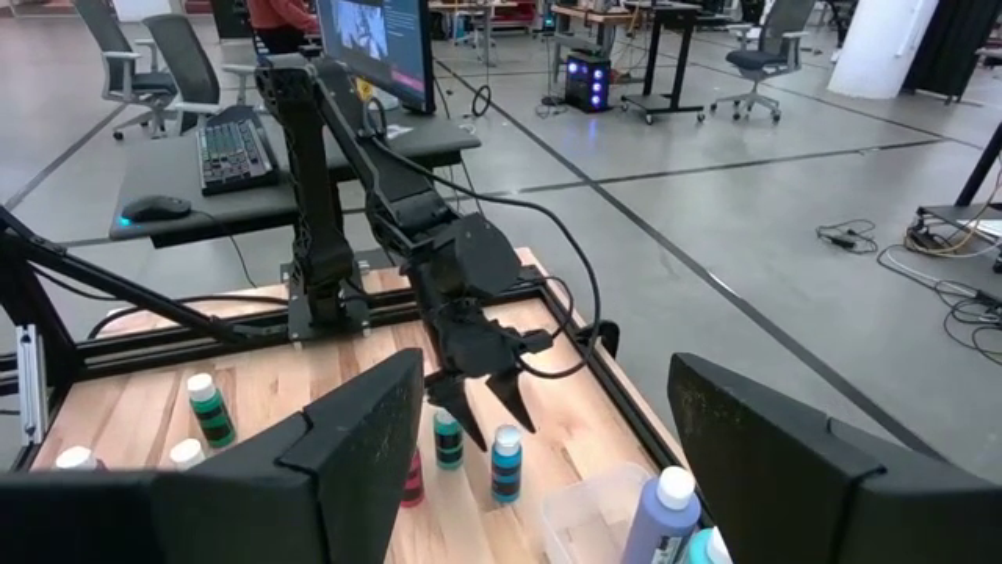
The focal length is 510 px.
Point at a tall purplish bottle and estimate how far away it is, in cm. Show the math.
Position in the image: (669, 509)
Edges: (637, 511), (694, 528)
Size in the image = √((694 - 637)² + (528 - 511)²) = 59 px
True size ≈ 4.7 cm
Depth = focal length · true size / size in the image = 510 · 4.7 / 59 = 40.6 cm
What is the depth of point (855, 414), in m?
1.880
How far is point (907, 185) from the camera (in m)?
3.719
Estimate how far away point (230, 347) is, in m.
0.777
